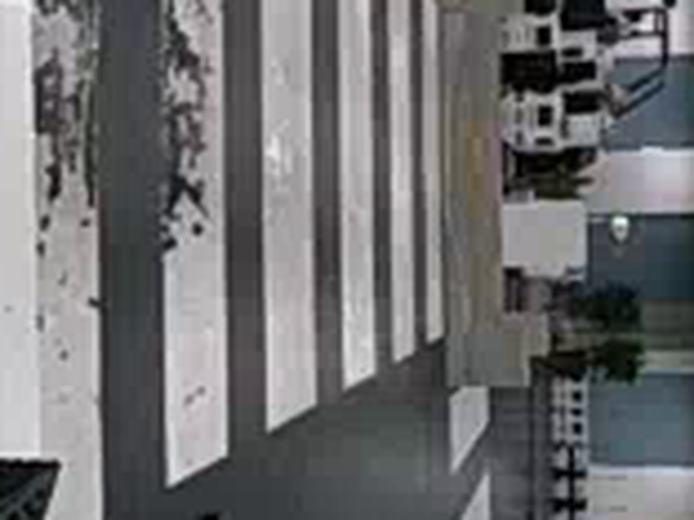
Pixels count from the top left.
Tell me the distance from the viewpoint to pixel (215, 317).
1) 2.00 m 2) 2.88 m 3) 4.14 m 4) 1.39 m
2)
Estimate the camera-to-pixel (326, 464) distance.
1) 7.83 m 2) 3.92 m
2)
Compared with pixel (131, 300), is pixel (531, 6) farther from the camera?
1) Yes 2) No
1)
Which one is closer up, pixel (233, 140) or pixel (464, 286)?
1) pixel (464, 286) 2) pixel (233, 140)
2)
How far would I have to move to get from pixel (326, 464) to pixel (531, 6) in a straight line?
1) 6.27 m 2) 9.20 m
1)
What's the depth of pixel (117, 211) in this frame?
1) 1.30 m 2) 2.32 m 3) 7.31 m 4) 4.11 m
2)
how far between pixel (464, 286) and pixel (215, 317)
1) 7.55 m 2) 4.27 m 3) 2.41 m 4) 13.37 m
2)
